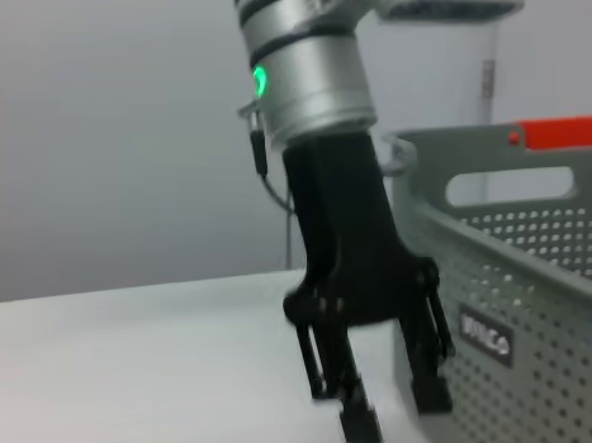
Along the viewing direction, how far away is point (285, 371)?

Maybe 24.9 inches.

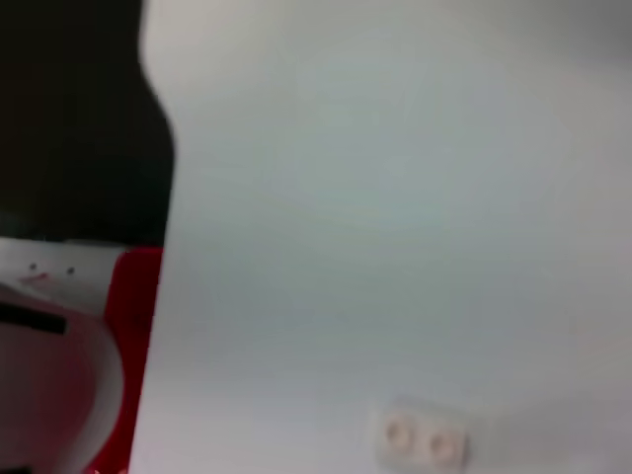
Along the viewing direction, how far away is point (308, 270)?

Maybe 10.0 inches.

